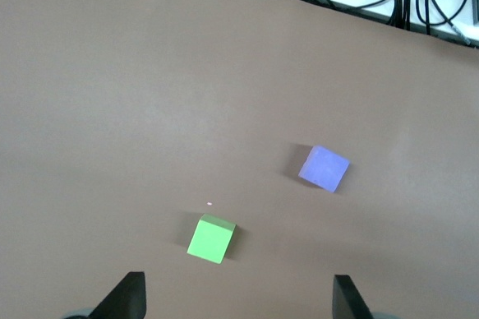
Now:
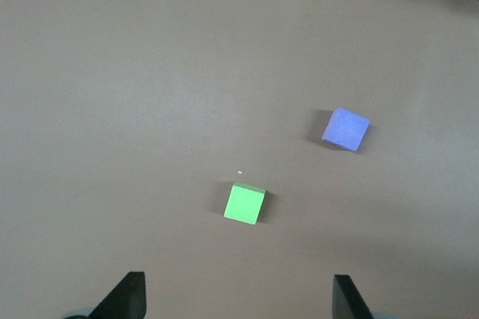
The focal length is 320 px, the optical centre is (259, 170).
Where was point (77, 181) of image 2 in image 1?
[28, 200]
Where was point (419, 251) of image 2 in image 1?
[392, 300]
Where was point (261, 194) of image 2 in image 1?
[230, 231]
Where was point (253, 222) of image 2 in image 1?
[218, 261]
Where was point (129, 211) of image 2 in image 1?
[84, 237]
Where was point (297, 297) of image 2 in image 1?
out of view
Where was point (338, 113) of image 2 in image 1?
[317, 152]
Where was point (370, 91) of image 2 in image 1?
[352, 129]
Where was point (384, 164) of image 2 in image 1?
[361, 205]
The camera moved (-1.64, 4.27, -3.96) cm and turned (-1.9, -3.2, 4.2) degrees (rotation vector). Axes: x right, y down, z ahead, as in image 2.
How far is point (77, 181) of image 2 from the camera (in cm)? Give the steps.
Match in image 1: (28, 200)
Lens distortion: small
Without the rotation = (28, 200) rotated by (1.9, 3.2, -4.2) degrees = (57, 204)
Shift in y = 204 - 181 = 23 px
Pixels from centre = 204 - 170 = 34 px
Depth = (focal length * move down - pixels from centre * move ahead) / shift = (320 * 4.27 - 34 * (-3.96)) / 23 = (1366.4 - (-134.64)) / 23 = 1501.04 / 23 = 65.3 cm
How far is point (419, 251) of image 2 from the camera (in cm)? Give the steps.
Match in image 1: (392, 300)
Lens distortion: small
Without the rotation = (392, 300) rotated by (1.9, 3.2, -4.2) degrees = (421, 280)
Shift in y = 280 - 251 = 29 px
Pixels from centre = 280 - 170 = 110 px
Depth = (focal length * move down - pixels from centre * move ahead) / shift = (320 * 4.27 - 110 * (-3.96)) / 29 = (1366.4 - (-435.6)) / 29 = 1802 / 29 = 62.1 cm
